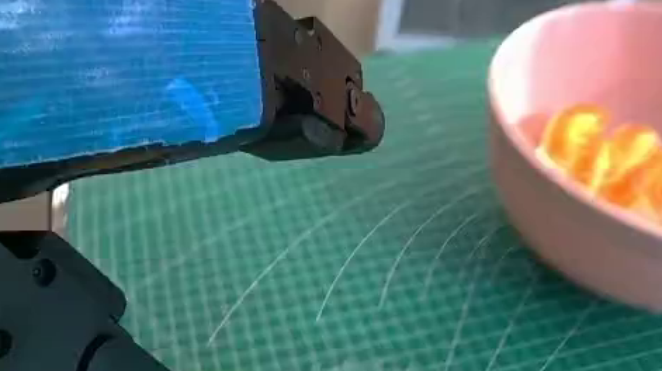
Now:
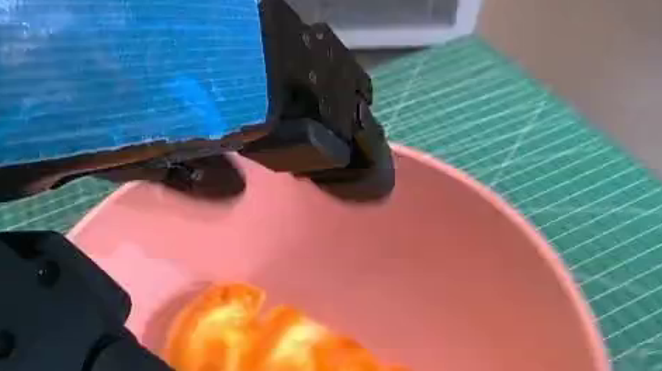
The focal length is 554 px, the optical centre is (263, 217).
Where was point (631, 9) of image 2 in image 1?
out of view
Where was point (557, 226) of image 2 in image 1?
out of view
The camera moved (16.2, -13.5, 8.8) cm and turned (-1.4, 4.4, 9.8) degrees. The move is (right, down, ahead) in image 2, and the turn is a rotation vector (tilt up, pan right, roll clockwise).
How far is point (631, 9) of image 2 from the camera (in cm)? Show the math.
In image 1: out of view, so can't triangulate
Estimated depth ≈ 166.1 cm
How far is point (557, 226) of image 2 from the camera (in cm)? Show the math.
In image 1: out of view, so can't triangulate
Estimated depth ≈ 32.0 cm
